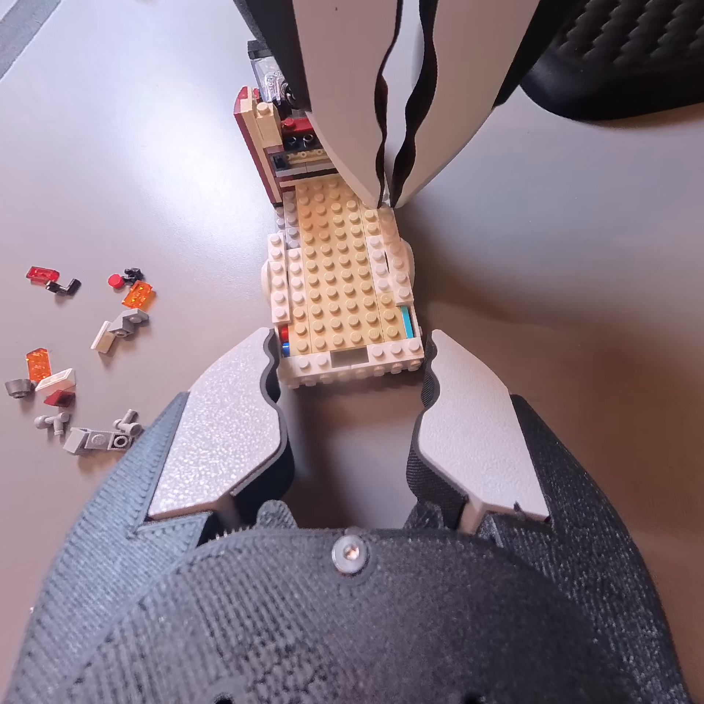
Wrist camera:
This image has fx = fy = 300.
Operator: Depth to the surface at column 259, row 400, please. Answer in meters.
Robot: I'd say 0.087 m.
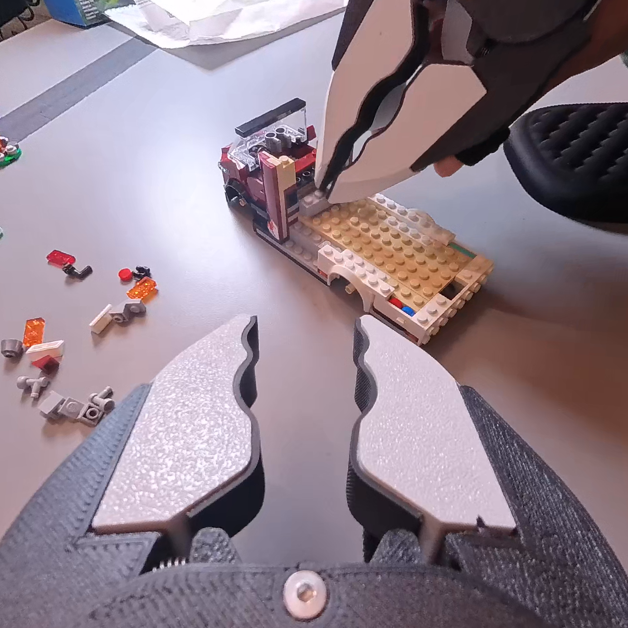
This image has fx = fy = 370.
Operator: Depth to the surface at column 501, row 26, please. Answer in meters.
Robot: I'd say 0.146 m.
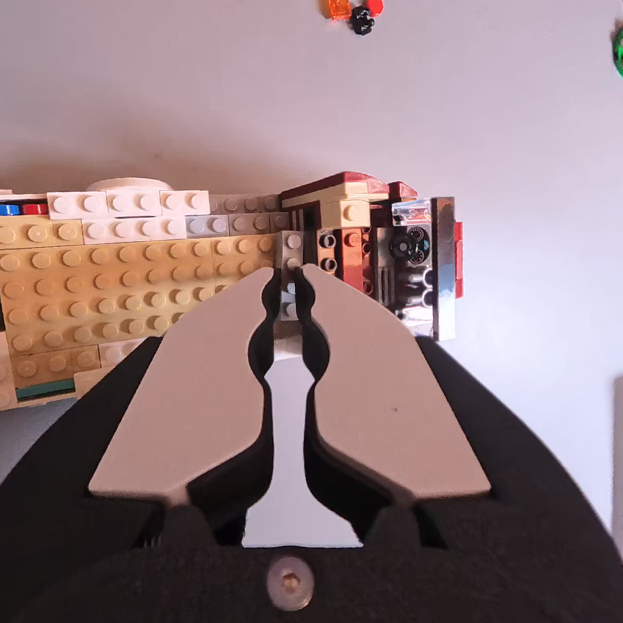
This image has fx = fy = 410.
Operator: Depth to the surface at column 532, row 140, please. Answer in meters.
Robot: I'd say 0.237 m.
